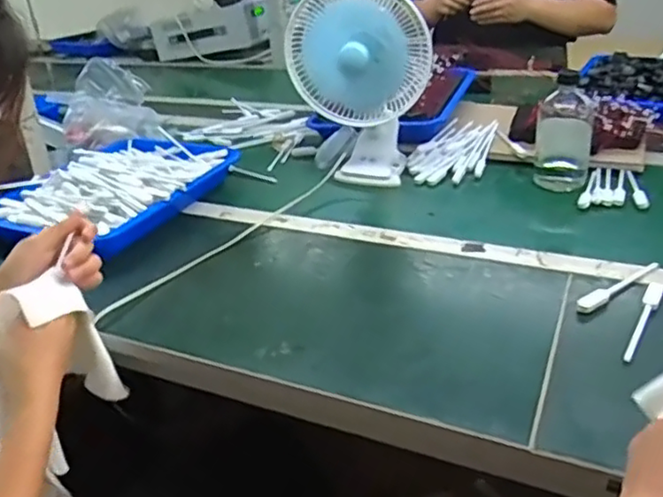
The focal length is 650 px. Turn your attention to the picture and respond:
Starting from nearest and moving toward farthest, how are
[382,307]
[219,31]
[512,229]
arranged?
1. [382,307]
2. [512,229]
3. [219,31]

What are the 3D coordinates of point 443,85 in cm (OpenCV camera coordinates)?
(22.1, -32.5, 129.4)

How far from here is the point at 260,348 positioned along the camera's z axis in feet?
2.254

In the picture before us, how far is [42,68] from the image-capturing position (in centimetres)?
233.2

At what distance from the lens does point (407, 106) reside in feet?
3.339

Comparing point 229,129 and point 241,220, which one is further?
point 229,129

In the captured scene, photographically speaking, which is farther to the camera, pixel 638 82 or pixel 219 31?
pixel 219 31

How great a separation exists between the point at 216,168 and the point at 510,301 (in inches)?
21.50

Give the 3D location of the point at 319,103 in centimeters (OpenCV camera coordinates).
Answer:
(-1.9, -23.1, 102.6)

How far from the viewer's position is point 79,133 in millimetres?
1236

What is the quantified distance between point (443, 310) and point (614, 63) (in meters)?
0.920

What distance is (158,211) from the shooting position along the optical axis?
0.928 metres

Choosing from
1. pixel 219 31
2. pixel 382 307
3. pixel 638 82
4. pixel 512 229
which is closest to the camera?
pixel 382 307

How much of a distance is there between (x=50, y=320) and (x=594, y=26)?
178.8 cm

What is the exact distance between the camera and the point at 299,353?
0.663 metres

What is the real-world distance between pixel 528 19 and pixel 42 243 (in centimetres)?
157.9

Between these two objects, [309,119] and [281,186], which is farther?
[309,119]

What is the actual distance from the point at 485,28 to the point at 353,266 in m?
1.259

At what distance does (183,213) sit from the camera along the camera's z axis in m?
0.987

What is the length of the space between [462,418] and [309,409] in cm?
15.1

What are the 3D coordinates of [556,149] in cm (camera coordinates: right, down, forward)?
(34.7, -15.3, 102.0)

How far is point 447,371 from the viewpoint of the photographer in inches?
25.68

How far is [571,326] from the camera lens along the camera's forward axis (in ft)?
2.265
